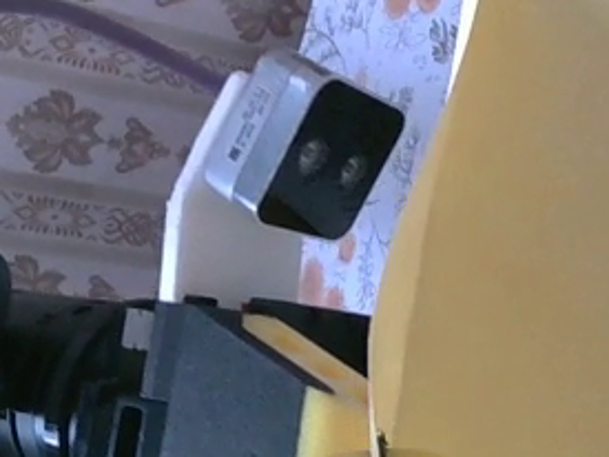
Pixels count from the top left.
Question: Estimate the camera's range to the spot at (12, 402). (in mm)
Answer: Depth: 222 mm.

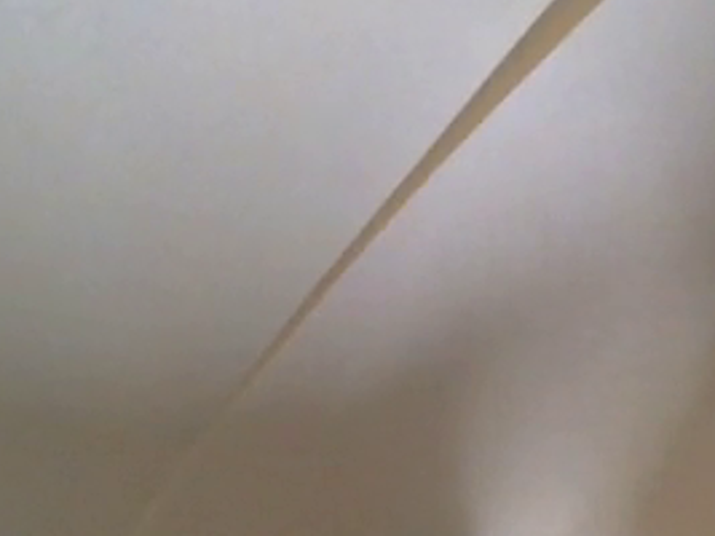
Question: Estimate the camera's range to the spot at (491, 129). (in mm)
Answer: Depth: 79 mm.

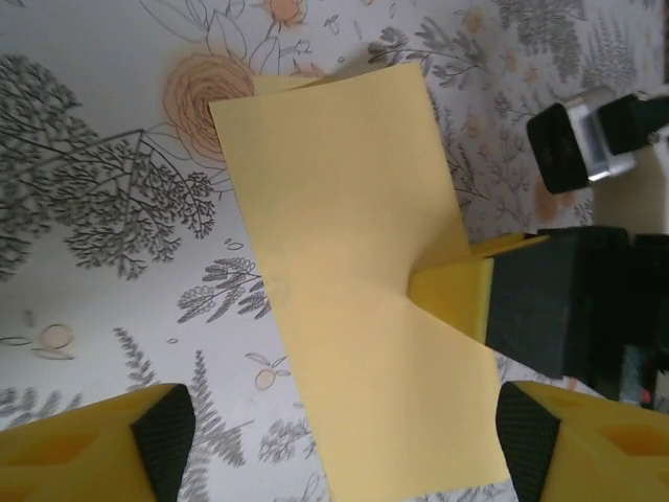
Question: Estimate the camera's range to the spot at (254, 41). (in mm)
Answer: Depth: 155 mm.

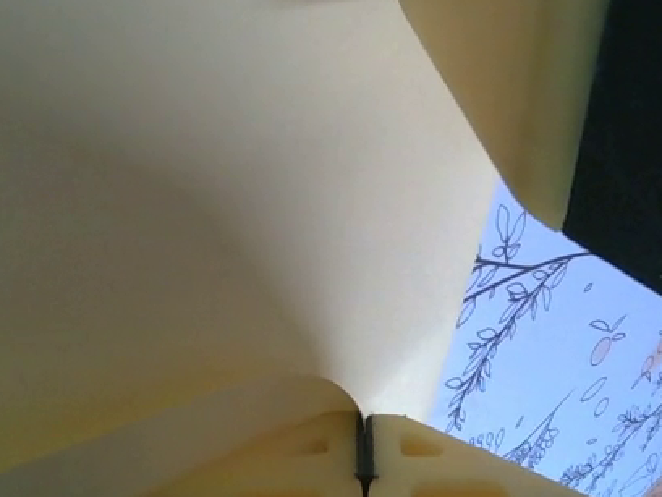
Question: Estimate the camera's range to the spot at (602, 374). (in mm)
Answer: Depth: 165 mm.

